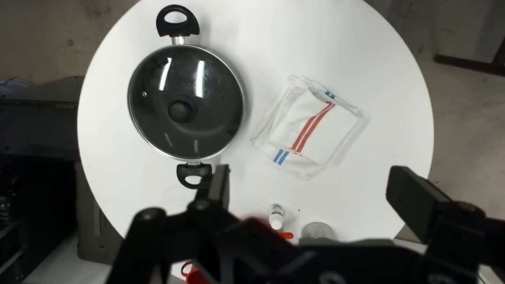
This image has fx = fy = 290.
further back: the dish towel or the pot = dish towel
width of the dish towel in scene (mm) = 220
